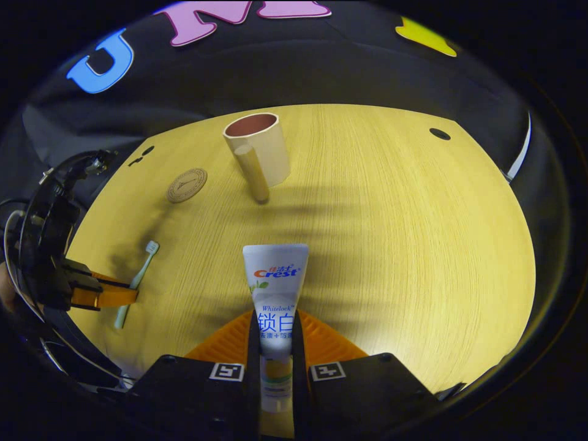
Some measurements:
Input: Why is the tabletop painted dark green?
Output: The tabletop isn't dark green; it has a light yellowish wood-grain look.
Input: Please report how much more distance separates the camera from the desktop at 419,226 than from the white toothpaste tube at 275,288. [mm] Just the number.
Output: 84
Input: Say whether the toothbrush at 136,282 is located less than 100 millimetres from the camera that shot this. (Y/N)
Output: N
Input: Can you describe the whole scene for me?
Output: A gripper with orange fingers holds a white Crest tube over a light wood-grain table, while another gripper at the left is by a toothbrush. A cup-like container and a round, flat, tan disc are also on the table. Behind it is dark cloth with colourful letters.
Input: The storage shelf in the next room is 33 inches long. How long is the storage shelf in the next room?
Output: The storage shelf in the next room is 33 inches long.
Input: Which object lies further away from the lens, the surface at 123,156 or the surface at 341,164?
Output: surface at 123,156
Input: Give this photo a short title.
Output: Robot grippers at a wooden table
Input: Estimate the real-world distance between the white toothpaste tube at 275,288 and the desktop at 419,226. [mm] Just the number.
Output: 201
